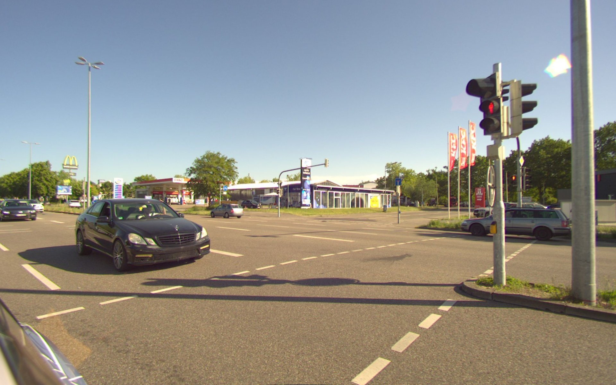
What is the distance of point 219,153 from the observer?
4624 centimetres

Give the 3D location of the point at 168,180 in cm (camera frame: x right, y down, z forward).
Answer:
(-3063, -242, 7295)

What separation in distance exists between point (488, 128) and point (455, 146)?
32.1m

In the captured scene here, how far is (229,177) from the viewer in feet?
157

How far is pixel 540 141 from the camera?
229 feet

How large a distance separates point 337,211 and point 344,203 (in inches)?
300

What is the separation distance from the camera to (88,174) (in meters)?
30.5

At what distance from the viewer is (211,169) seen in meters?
46.7

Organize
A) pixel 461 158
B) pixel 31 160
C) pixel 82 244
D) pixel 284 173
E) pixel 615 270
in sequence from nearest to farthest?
1. pixel 615 270
2. pixel 82 244
3. pixel 461 158
4. pixel 284 173
5. pixel 31 160

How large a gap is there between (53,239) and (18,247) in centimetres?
227

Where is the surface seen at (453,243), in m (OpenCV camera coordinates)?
(5.82, 1.94, 12.42)

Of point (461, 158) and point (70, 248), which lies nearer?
point (70, 248)

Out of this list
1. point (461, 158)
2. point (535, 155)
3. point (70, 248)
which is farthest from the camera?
point (535, 155)

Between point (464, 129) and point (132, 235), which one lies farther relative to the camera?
point (464, 129)

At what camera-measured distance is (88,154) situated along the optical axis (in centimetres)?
3055

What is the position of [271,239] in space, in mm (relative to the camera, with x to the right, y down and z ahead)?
(-1217, 1803, 12231)

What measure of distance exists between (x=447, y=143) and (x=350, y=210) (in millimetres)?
24254

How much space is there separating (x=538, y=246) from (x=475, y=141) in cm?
2070

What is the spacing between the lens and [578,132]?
4236 millimetres

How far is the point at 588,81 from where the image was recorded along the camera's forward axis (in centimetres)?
415

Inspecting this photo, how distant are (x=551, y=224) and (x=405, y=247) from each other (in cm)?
872

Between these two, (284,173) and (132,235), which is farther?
(284,173)

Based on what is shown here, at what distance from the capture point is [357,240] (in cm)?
1251
